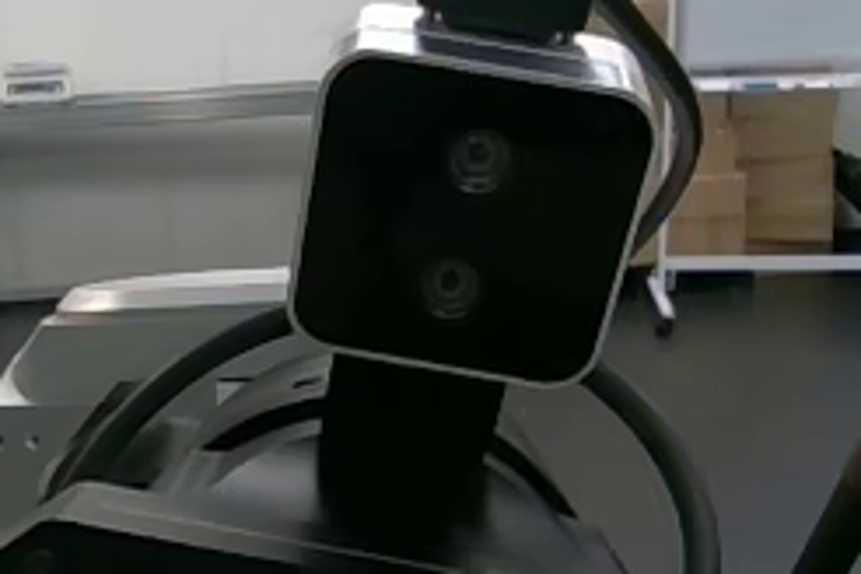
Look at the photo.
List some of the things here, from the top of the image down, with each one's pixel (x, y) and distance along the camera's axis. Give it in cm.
- cardboard box: [799, 124], 500.1 cm
- cardboard box: [792, 204], 507.9 cm
- cardboard box: [712, 211], 504.2 cm

